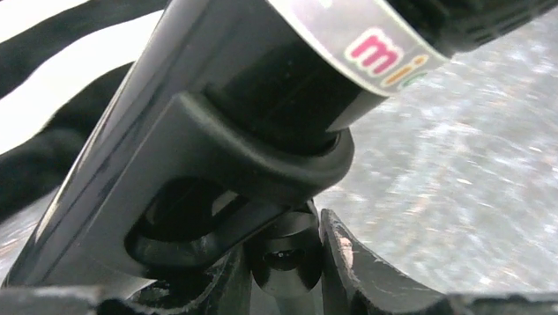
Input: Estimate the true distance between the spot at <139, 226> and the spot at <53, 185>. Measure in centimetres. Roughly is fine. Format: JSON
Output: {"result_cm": 26}
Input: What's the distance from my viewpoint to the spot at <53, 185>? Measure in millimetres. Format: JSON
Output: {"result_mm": 292}
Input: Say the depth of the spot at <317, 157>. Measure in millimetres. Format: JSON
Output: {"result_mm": 61}
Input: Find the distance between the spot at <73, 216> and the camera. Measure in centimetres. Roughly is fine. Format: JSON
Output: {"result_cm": 8}
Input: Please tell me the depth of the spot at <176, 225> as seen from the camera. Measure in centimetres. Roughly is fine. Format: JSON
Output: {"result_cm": 7}
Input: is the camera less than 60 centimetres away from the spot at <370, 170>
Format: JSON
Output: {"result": true}
